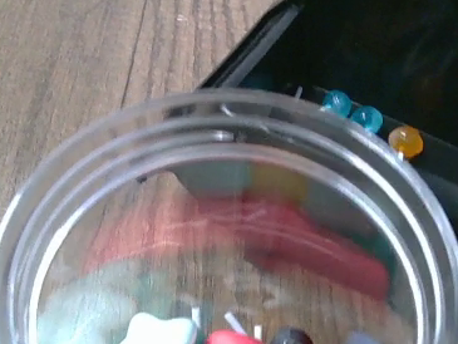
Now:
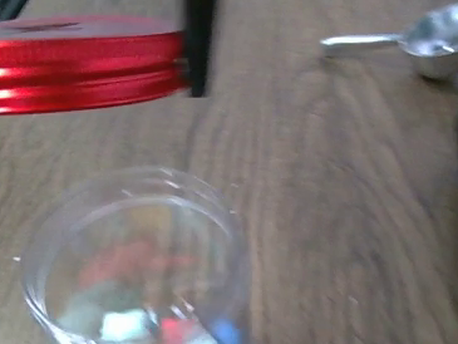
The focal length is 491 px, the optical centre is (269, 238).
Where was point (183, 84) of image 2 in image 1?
moved
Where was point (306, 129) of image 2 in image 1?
out of view
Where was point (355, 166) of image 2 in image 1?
out of view
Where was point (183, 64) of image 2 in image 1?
moved
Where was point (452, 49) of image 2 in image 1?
out of view
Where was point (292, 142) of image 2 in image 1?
out of view
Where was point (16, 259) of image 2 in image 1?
out of view
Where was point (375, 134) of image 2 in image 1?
out of view
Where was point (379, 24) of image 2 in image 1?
out of view
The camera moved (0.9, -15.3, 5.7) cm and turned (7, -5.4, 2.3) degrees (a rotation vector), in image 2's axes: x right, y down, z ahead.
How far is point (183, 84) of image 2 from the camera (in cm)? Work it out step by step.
Same point in image 1: it moved, so can't triangulate
Estimated depth: about 12.0 cm
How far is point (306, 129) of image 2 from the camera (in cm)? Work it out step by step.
Same point in image 1: out of view, so can't triangulate
Estimated depth: about 35.6 cm
